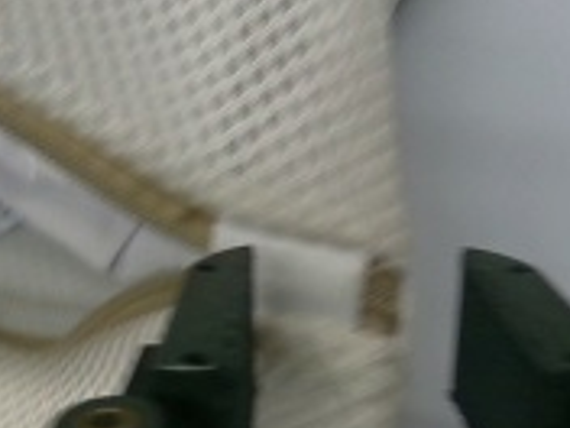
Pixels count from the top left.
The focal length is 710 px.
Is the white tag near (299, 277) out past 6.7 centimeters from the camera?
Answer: yes
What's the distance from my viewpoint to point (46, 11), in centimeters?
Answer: Point (46, 11) lies at roughly 10.8 centimeters from the camera.
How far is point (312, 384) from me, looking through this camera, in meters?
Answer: Point (312, 384) lies at roughly 0.094 meters from the camera.
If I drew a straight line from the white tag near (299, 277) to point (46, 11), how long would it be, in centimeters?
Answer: The 3D distance between the white tag near (299, 277) and point (46, 11) comes to 5.5 centimeters.
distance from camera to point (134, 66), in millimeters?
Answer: From the lens, point (134, 66) is about 109 millimeters away.
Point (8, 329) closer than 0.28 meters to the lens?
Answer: yes
